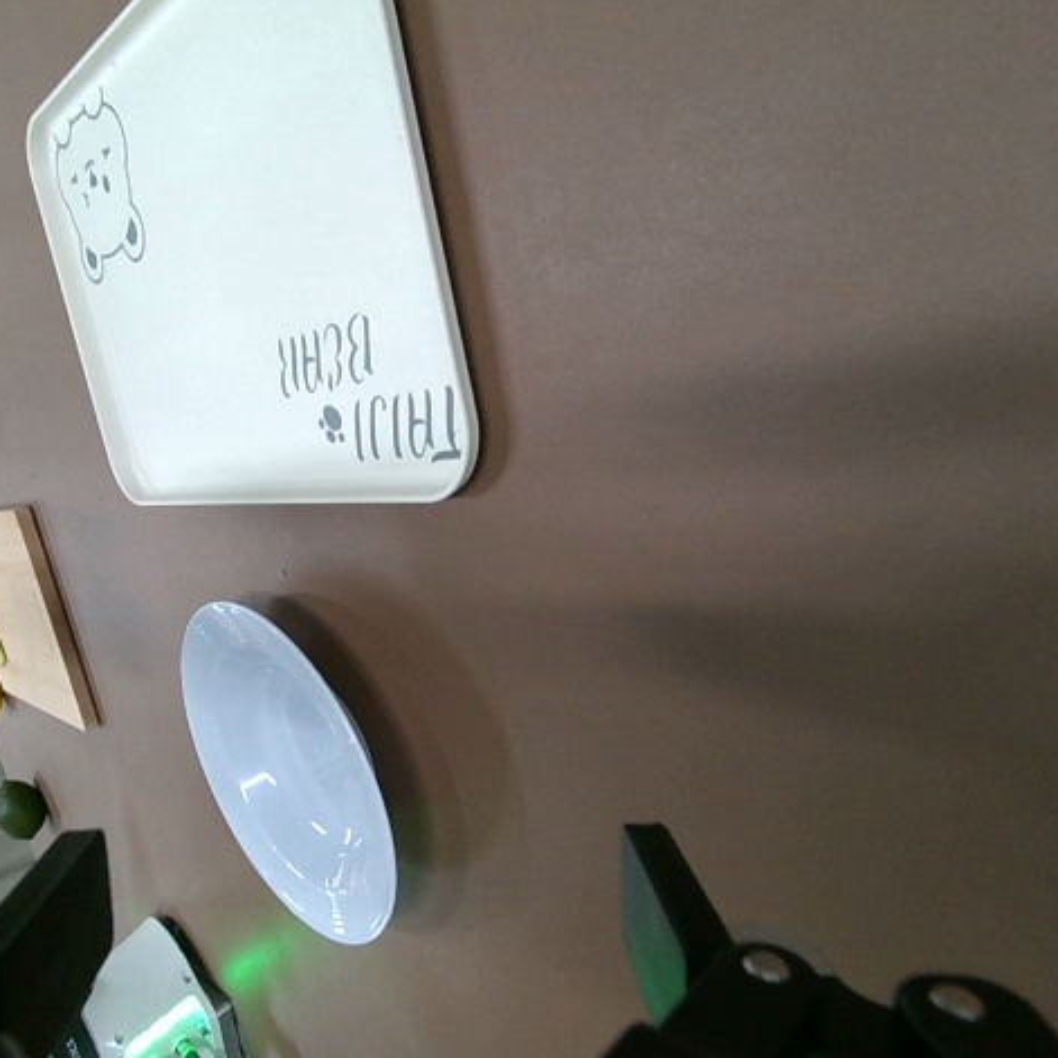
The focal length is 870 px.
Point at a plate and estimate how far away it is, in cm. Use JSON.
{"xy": [281, 753], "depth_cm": 56.8}
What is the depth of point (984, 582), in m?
0.230
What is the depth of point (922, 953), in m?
0.274
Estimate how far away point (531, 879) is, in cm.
42.0
